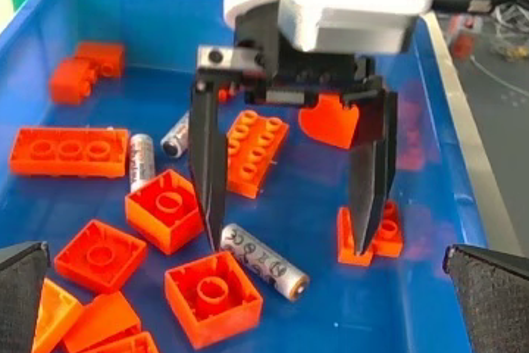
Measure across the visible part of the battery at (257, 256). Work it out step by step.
Physical size ≈ 4.6 cm
Endpoints: (222, 230), (303, 291)
Size in pixels = √((303 − 222)² + (291 − 230)²) = 101 px
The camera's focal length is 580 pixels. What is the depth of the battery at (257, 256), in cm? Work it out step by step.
Distance from the camera = focal length × physical size / size in pixels = 580 × 4.6 / 101 = 26.4 cm
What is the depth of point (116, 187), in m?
0.301
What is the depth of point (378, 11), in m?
0.175
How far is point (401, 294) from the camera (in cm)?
26.1
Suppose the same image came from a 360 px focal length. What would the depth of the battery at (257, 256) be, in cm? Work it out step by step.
Distance from the camera = focal length × physical size / size in pixels = 360 × 4.6 / 101 = 16.4 cm
